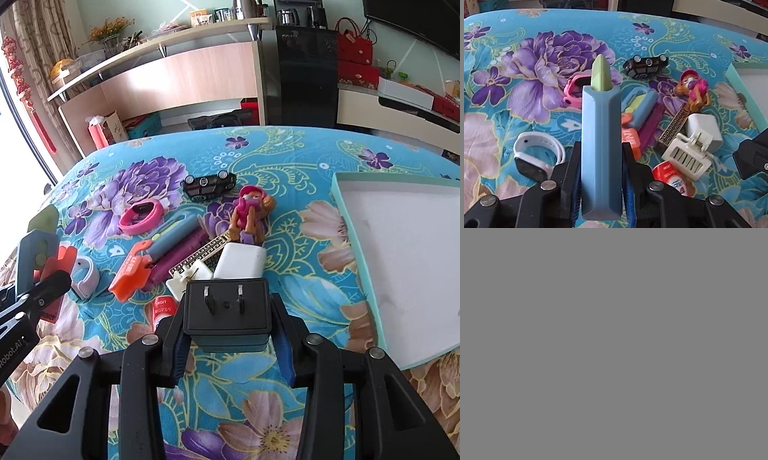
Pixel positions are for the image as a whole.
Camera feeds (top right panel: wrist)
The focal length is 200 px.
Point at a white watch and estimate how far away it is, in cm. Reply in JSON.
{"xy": [533, 161], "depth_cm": 17.0}
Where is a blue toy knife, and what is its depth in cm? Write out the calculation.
Pixel: (601, 145)
Opposite edges: (581, 138), (621, 138)
Span in pixels = 621 - 581 = 40 px
Actual span: about 1.7 cm
Depth = focal length * actual span / span in pixels = 200 * 1.7 / 40 = 8.5 cm
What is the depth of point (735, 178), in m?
0.190
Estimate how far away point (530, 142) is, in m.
0.209
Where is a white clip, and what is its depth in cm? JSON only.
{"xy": [687, 154], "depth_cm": 19.5}
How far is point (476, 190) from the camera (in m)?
0.167
